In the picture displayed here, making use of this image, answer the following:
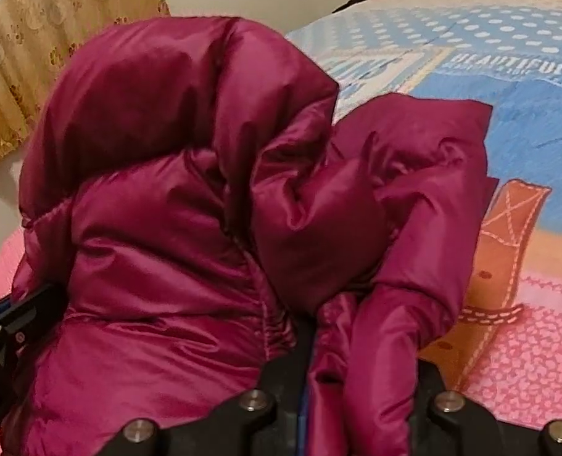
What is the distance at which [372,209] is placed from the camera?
0.10 metres

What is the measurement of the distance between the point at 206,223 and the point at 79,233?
56mm

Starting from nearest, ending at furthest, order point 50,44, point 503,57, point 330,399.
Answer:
point 330,399, point 503,57, point 50,44

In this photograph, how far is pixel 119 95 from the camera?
11.5 centimetres

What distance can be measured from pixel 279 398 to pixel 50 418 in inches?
3.60

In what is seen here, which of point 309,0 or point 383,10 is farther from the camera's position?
point 309,0

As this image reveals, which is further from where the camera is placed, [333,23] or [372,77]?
[333,23]

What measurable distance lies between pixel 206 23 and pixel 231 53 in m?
0.02

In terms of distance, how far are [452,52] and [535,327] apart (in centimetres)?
48.3

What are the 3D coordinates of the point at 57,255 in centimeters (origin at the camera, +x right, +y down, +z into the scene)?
(-10.2, 1.2, 14.8)

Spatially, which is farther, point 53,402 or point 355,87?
point 355,87

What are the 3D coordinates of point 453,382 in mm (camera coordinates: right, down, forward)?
(89, 83, 173)

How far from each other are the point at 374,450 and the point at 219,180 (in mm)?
86

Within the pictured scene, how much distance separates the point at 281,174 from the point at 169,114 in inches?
1.65

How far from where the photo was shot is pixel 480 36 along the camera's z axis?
53.2 centimetres

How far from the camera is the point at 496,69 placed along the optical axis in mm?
409

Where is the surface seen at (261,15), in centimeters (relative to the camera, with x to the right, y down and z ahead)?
(-14.6, -113.3, 179.8)

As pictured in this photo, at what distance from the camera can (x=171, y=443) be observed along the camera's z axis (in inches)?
2.69

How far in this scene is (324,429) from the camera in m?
0.07

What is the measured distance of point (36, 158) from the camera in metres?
0.14

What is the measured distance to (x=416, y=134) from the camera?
10.6 centimetres

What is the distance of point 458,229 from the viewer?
0.09m

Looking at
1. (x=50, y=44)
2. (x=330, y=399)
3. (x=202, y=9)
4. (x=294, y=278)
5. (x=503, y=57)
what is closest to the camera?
(x=330, y=399)
